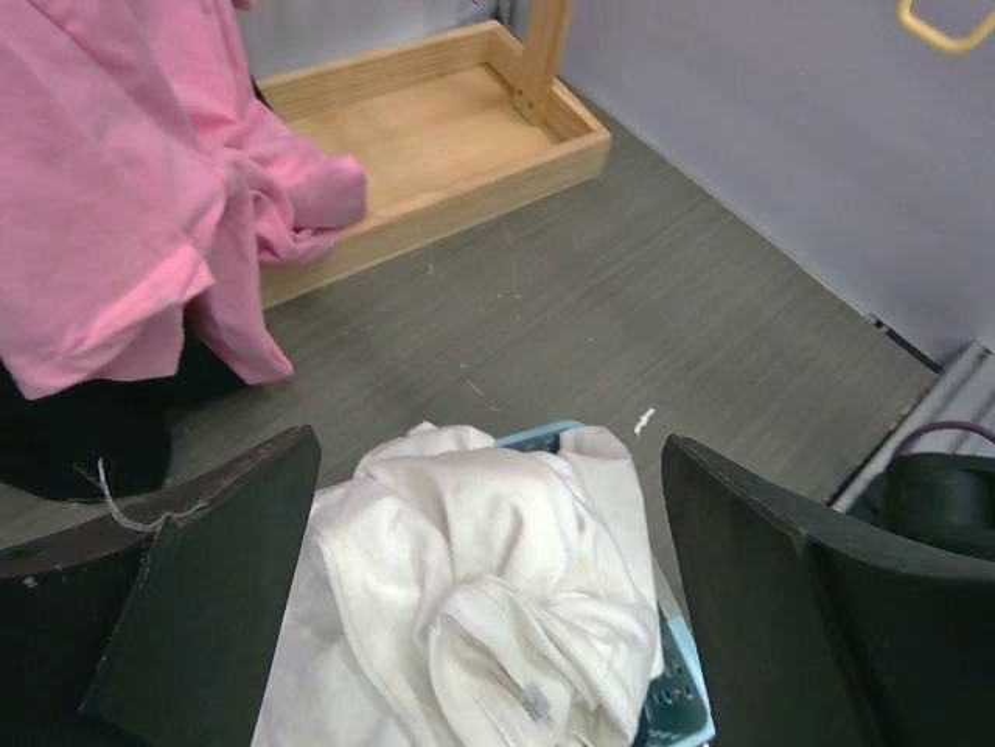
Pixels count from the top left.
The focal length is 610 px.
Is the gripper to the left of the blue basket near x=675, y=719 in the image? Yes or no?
yes
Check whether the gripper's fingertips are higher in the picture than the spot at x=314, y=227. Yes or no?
no
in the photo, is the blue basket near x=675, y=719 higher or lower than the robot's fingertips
lower
